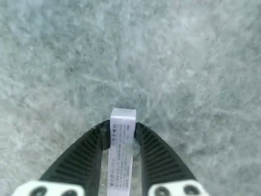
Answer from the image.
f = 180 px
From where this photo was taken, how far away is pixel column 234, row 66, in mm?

123 mm

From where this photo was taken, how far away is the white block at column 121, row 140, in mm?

120 mm

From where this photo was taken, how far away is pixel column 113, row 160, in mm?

125 mm

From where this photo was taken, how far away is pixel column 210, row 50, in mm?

121 mm

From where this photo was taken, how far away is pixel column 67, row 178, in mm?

81 mm

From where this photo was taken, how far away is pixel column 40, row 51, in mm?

123 mm

